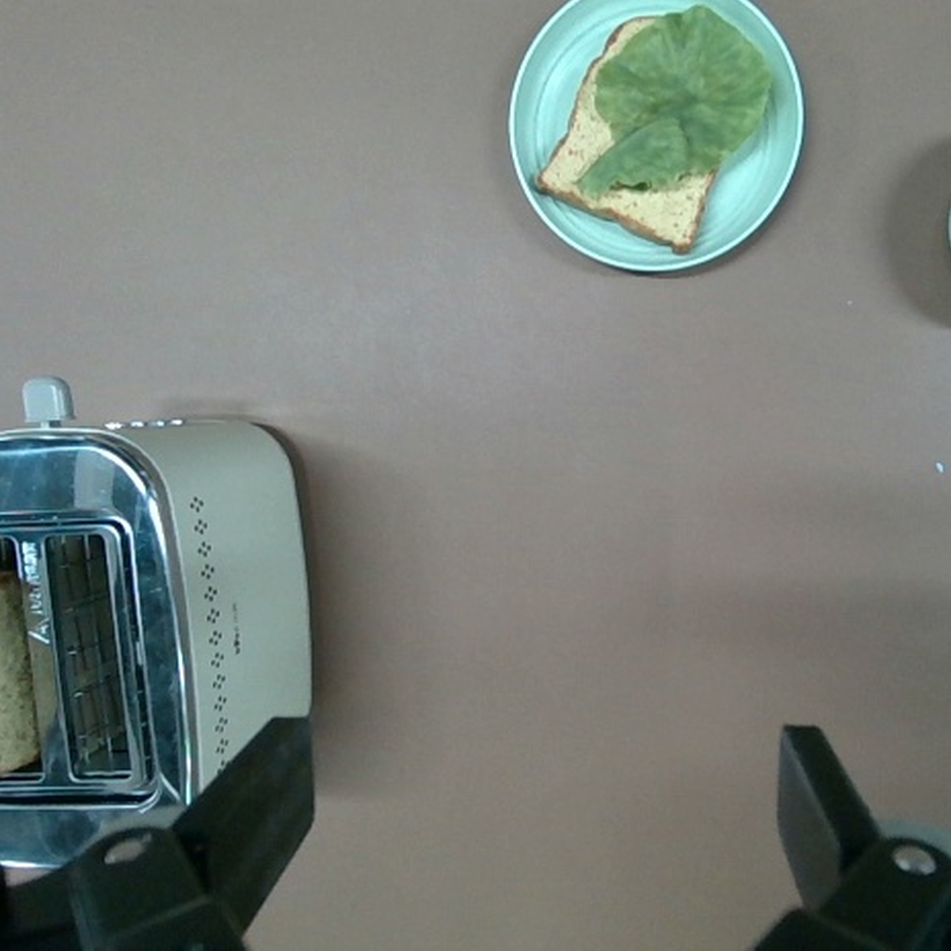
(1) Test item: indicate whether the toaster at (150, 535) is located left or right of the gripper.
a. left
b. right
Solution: a. left
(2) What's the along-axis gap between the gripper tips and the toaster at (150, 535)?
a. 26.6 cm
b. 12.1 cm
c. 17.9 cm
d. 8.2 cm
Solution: a. 26.6 cm
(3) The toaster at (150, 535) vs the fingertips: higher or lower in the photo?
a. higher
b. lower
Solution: a. higher
